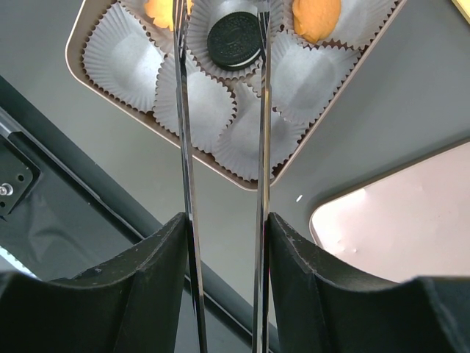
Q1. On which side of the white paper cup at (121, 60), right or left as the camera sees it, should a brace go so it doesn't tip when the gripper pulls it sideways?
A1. Right

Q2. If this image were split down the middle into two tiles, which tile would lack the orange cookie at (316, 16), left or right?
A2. Left

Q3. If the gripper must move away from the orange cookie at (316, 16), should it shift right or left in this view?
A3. Left

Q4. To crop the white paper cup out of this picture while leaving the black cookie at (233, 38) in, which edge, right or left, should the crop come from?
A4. Left

